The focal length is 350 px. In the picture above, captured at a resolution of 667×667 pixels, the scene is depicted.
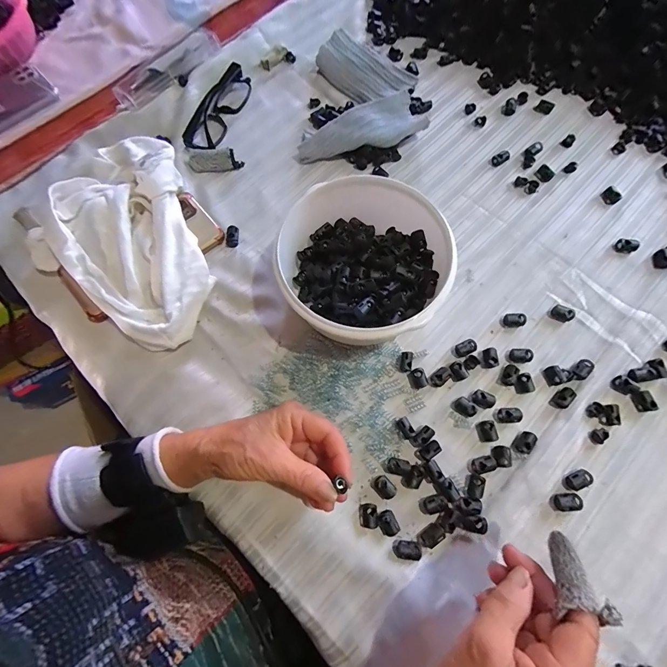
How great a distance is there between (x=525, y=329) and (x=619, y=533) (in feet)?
0.642

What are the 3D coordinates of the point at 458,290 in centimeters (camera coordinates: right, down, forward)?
(13.8, -4.8, 38.5)

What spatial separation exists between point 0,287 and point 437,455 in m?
0.834

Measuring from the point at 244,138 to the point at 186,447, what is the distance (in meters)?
0.393

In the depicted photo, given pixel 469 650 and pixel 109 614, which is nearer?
pixel 469 650

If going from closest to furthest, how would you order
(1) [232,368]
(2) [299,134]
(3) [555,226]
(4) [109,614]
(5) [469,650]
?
(5) [469,650] < (4) [109,614] < (1) [232,368] < (3) [555,226] < (2) [299,134]

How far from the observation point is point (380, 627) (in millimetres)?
283

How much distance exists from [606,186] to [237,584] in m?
0.596

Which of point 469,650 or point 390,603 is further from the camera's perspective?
point 390,603

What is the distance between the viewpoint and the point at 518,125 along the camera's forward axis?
45.2 cm

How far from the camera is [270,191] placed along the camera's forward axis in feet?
1.432

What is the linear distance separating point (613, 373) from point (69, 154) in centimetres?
70.8

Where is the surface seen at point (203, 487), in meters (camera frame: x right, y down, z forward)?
(-0.121, 0.143, 0.325)

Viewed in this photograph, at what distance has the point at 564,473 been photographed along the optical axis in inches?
12.54

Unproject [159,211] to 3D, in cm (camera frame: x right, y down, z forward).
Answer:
(-18.6, -13.1, 37.4)

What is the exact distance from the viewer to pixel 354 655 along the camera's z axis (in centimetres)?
28.1

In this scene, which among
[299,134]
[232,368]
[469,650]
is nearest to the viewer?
[469,650]

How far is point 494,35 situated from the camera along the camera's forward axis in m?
0.483

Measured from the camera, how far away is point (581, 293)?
0.379 metres

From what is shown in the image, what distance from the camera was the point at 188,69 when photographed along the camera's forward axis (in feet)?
1.640

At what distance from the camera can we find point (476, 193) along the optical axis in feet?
1.384

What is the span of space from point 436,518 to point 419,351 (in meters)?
0.156
